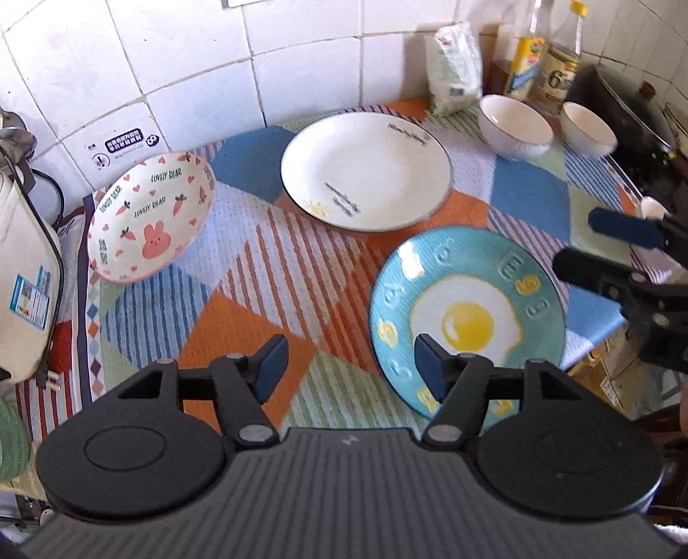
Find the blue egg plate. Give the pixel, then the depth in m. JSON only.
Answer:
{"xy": [466, 320], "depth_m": 0.296}

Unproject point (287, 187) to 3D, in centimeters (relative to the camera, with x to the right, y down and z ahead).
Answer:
(-6.6, -8.9, 34.6)

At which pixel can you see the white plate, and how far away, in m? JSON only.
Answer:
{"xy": [365, 170], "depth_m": 0.384}

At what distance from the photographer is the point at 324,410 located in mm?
269

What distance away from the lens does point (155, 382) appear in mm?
81

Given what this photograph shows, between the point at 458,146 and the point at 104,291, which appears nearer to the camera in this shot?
the point at 104,291

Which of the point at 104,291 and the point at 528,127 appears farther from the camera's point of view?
the point at 528,127

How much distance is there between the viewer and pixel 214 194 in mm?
342

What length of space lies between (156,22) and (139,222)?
260 millimetres

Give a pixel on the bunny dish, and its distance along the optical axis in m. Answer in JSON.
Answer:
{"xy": [150, 217], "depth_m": 0.363}

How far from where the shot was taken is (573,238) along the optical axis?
34.6 cm

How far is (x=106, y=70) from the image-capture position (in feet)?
0.831

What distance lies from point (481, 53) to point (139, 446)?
23.41 inches

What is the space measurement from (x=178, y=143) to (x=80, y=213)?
20.7 cm

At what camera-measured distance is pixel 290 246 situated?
13.41 inches

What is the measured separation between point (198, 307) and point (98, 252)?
178 mm

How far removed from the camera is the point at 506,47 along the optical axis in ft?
1.207

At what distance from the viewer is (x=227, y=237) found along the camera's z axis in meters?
0.347

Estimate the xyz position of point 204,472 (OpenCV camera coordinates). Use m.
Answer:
(-0.026, 0.037, 0.046)

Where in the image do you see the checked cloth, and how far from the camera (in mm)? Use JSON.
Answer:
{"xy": [266, 275], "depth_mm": 326}
